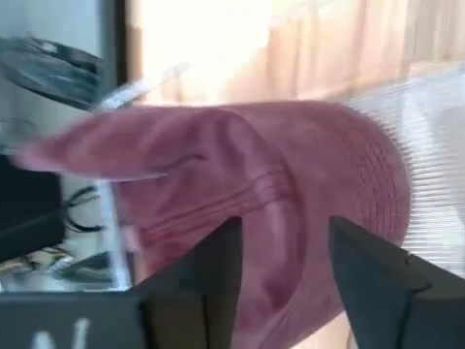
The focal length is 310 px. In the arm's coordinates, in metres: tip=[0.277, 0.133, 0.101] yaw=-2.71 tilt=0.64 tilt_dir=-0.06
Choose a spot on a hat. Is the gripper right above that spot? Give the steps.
Hat: pixel (266, 184)
Spot straight below the gripper: (288, 232)
Offset right in the image ≈ -0.008 m
Offset up in the image ≈ 0.017 m
Image right, in the arm's axes = (cos(yaw), sin(yaw)) = (cos(-2.71), sin(-2.71)) = (-0.908, -0.418)
Image up, in the arm's axes = (-sin(yaw), cos(yaw)) = (0.418, -0.908)
Move = offset right × image right + offset up × image up = -0.008 × (-0.908, -0.418) + 0.017 × (0.418, -0.908) = (0.014, -0.012) m
Goal = tip + move = (0.277, 0.133) + (0.014, -0.012) = (0.291, 0.121) m
Length of the move = √(0.014² + (-0.012)²) = 0.018 m
Lined up (within 0.02 m)? 0.018 < 0.02, so yes
